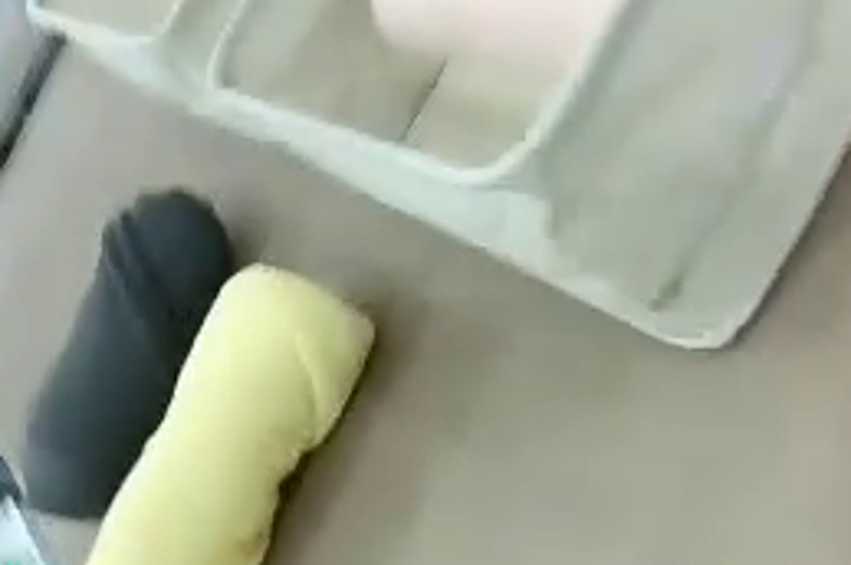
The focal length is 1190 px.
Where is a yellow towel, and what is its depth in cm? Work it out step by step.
Pixel: (284, 346)
Opposite edges: (148, 440), (276, 506)
Size in the image = sqrt((276 - 148)^2 + (506 - 440)^2) = 144 px
True size ≈ 7.1 cm
Distance = focal length * true size / size in the image = 1190 * 7.1 / 144 = 58.7 cm
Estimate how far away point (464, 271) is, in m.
0.564
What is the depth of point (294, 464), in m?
0.585
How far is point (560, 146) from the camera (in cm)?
35.2
